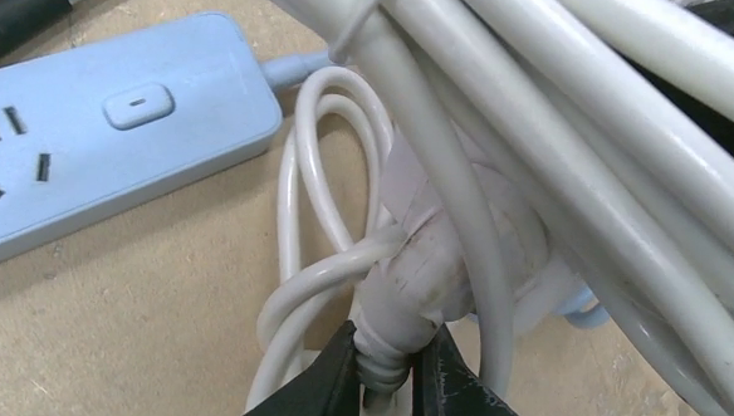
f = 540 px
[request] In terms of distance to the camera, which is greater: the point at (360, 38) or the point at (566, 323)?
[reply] point at (566, 323)
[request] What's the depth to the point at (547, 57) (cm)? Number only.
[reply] 6.2
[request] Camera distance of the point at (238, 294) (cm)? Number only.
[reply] 18.9
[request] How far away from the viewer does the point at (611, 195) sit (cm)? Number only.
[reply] 6.7
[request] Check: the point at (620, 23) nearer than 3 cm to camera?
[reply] no
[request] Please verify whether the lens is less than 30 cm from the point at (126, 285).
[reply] yes
